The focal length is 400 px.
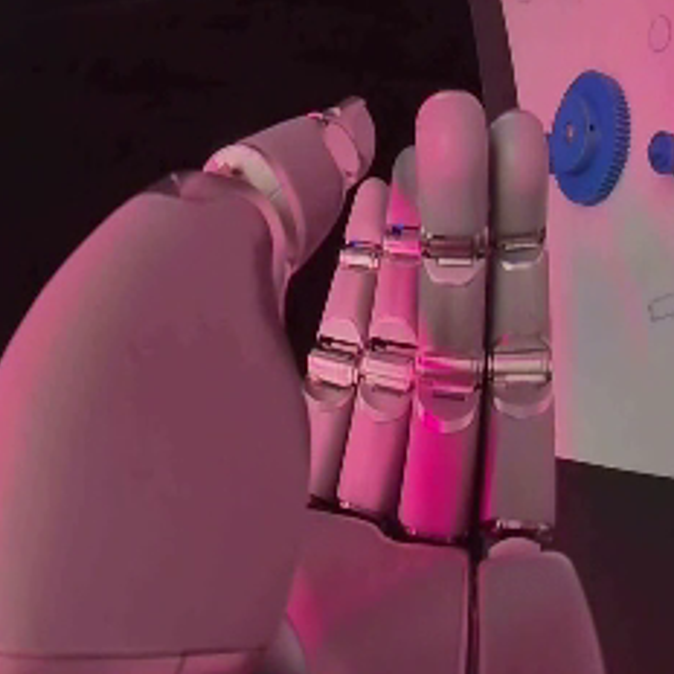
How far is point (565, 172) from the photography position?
0.669ft

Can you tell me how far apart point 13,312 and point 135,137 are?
1.193 feet

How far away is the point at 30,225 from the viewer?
1.899ft

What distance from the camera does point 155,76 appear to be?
606mm

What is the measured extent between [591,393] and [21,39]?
107.8 cm

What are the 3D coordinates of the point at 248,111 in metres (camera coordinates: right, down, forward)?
(-0.148, -0.315, 0.622)

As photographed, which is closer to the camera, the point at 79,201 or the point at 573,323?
the point at 573,323

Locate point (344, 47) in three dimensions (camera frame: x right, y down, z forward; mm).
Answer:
(27, -419, 638)

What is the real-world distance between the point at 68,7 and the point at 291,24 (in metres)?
0.52

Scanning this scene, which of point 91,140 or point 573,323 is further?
point 91,140

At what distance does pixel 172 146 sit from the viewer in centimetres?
60.9

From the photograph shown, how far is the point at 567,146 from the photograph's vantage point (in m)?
0.19

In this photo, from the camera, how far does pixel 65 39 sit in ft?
1.93

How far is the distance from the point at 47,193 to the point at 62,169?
0.154ft

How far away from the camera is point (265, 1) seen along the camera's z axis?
62.6 cm

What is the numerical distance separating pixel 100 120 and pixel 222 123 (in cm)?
24.7

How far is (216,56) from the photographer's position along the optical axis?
24.31 inches

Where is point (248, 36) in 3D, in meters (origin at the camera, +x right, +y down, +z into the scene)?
(-0.151, -0.446, 0.622)

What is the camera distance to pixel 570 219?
22.2cm

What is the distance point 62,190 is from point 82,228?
0.09 metres
